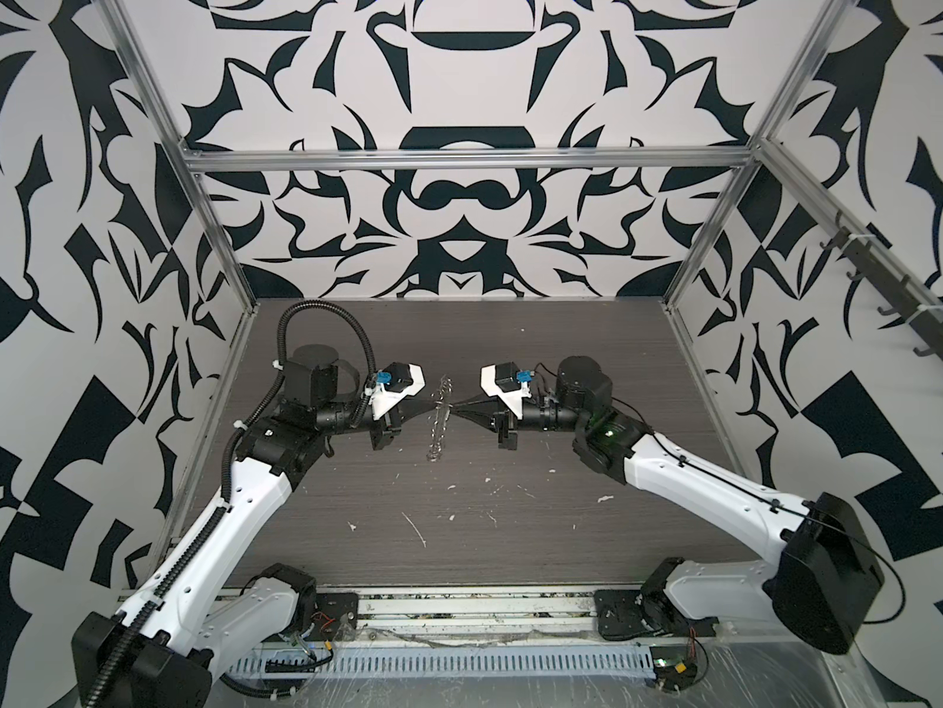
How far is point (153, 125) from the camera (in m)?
0.867
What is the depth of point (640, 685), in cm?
69.8
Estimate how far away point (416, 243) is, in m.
1.140
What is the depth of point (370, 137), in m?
0.926
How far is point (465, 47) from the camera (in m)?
0.801
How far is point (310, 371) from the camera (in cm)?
53.6
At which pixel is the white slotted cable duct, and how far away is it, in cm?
(381, 662), 71.6 cm
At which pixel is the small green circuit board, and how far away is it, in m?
(672, 669), 0.716 m
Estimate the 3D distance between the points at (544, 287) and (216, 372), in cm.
88.7
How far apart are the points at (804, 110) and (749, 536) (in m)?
0.815
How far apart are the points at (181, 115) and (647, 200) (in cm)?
101.9
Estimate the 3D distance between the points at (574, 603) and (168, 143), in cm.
116.4
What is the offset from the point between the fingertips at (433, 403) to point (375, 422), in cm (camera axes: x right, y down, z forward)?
-7.9, 1.7, -6.6
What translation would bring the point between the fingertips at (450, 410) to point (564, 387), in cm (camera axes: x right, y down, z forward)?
15.0, -4.2, -8.7
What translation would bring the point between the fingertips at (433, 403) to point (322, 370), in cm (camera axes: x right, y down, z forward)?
-13.5, -5.9, -13.2
